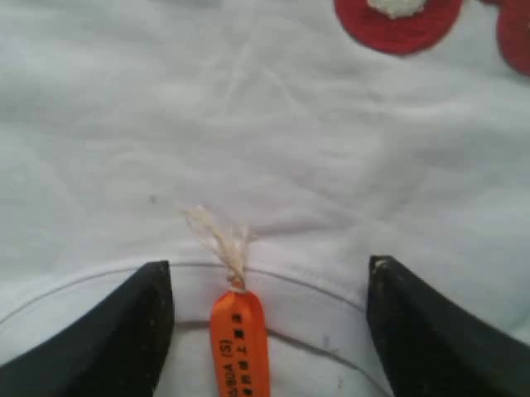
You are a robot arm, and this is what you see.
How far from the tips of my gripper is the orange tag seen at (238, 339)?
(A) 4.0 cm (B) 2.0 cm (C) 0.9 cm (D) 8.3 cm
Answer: B
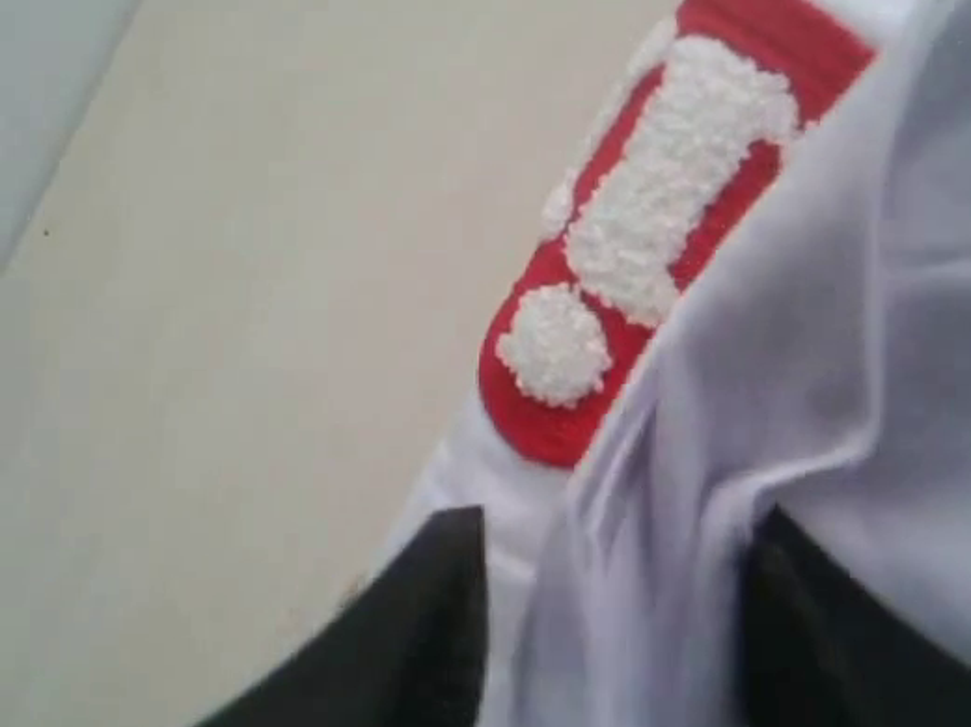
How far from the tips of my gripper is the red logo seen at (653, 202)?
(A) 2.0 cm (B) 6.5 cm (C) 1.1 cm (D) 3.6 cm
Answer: B
